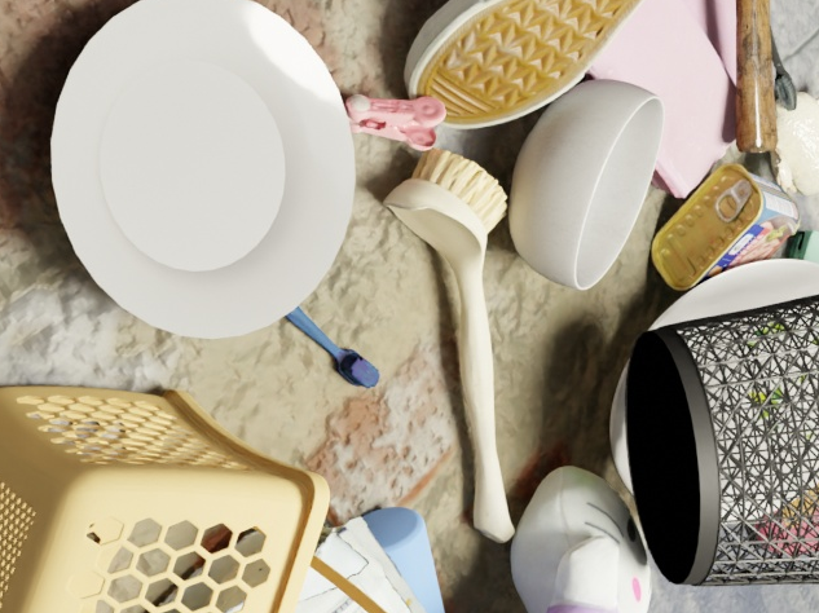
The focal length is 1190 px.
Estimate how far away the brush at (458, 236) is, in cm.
73.0
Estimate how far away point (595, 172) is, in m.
0.714
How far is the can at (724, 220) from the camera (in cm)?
86.3
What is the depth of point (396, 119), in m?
0.657
